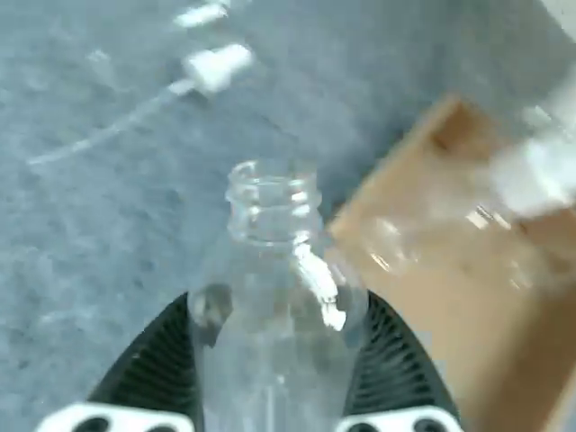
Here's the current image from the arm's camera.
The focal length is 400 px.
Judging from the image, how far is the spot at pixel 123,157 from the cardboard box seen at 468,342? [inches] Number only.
9.4

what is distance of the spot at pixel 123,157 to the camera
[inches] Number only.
9.4

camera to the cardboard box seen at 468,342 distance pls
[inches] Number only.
10.0

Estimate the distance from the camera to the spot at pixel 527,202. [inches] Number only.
6.0

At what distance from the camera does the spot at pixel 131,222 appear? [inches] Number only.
9.0

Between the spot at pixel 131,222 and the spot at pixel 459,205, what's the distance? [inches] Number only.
6.8

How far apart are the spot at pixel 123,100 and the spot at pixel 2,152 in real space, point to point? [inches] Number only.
2.8

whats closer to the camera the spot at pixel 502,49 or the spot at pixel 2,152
spot at pixel 2,152

